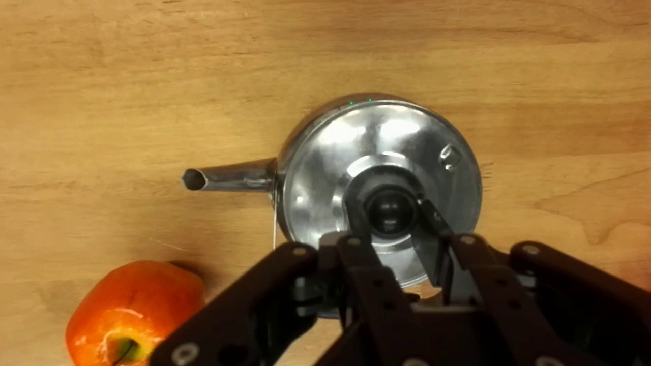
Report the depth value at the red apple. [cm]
20.9
